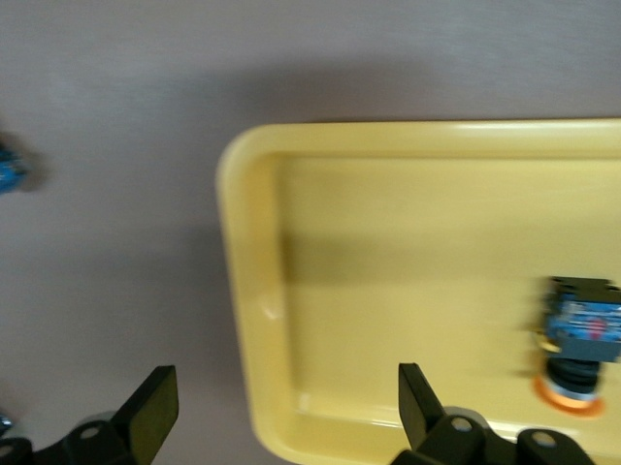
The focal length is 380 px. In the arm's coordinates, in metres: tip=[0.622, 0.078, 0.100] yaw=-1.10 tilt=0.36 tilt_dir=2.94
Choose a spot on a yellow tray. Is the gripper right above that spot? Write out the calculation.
Yellow tray: at (389, 244)
Going straight down, the gripper lands at: (328, 265)
Error right in the image ≈ 0.039 m
Error up in the image ≈ 0.019 m
Image right, in the arm's axes = (cos(yaw), sin(yaw)) = (cos(-1.10), sin(-1.10)) = (0.454, -0.891)
Image up, in the arm's axes = (-sin(yaw), cos(yaw)) = (0.891, 0.454)
Move = error right × image right + error up × image up = 0.039 × (0.454, -0.891) + 0.019 × (0.891, 0.454) = (0.035, -0.026) m
New position = tip + move = (0.622, 0.078) + (0.035, -0.026) = (0.657, 0.052) m
Length of the move = √(0.035² + (-0.026)²) = 0.044 m
Lined up (within 0.02 m)? 0.044 ≥ 0.02, so no
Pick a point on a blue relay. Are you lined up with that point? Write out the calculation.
Blue relay: at (583, 315)
Going straight down, the gripper lands at: (328, 265)
Error right in the image ≈ 0.147 m
Error up in the image ≈ -0.003 m
Image right, in the arm's axes = (cos(yaw), sin(yaw)) = (cos(-1.10), sin(-1.10)) = (0.454, -0.891)
Image up, in the arm's axes = (-sin(yaw), cos(yaw)) = (0.891, 0.454)
Move = error right × image right + error up × image up = 0.147 × (0.454, -0.891) + (-0.003) × (0.891, 0.454) = (0.064, -0.132) m
New position = tip + move = (0.622, 0.078) + (0.064, -0.132) = (0.686, -0.054) m
Length of the move = √(0.064² + (-0.132)²) = 0.147 m
Lined up (within 0.02 m)? 0.147 ≥ 0.02, so no
